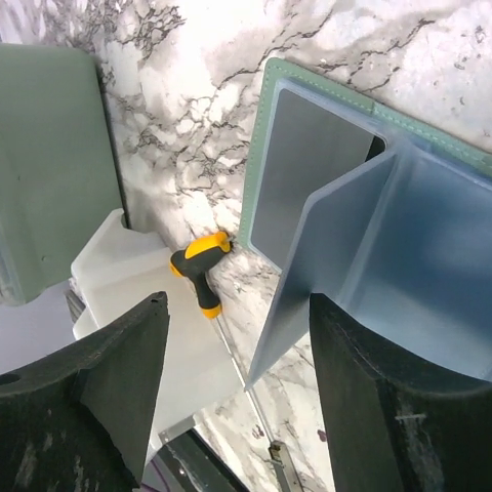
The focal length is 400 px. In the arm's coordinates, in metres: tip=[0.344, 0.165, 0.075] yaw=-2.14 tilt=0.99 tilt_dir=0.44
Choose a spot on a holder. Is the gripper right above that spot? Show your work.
Holder: at (274, 117)
Spot straight below the gripper: (347, 257)
Gap right in the picture: about -0.036 m
Gap up in the picture: about 0.059 m
Picture right, in the arm's axes = (cos(yaw), sin(yaw)) = (cos(-2.14), sin(-2.14)) = (-0.539, -0.842)
Picture up, in the arm's axes = (-sin(yaw), cos(yaw)) = (0.842, -0.539)
Move = gap right * picture right + gap up * picture up = -0.036 * (-0.539, -0.842) + 0.059 * (0.842, -0.539) = (0.069, -0.001) m
New position = tip + move = (0.344, 0.165) + (0.069, -0.001) = (0.413, 0.164) m
Distance to move = sqrt(0.069^2 + (-0.001)^2) = 0.069 m
Lined up (within 0.02 m)? 0.069 >= 0.02, so no
